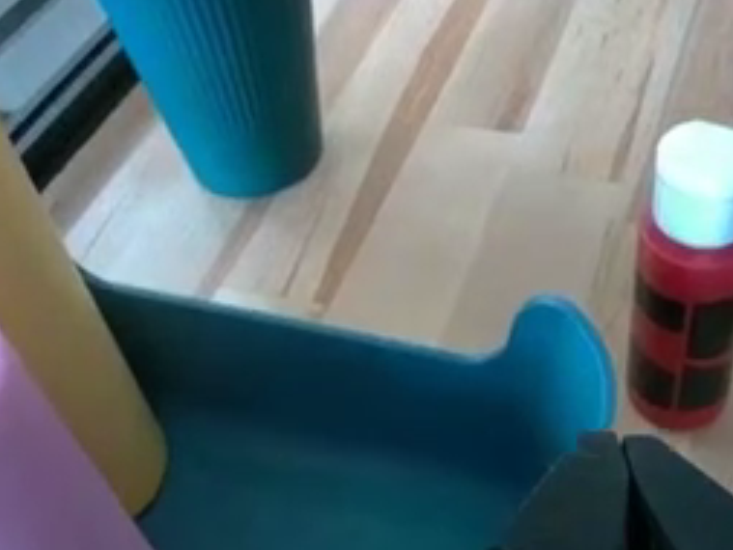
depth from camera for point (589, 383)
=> Estimated at 21.2 cm.
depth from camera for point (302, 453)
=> Estimated at 29.8 cm.
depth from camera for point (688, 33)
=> Estimated at 44.1 cm.
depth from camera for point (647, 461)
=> Estimated at 9.2 cm.
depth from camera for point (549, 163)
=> Estimated at 38.6 cm.
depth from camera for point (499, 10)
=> Estimated at 47.6 cm.
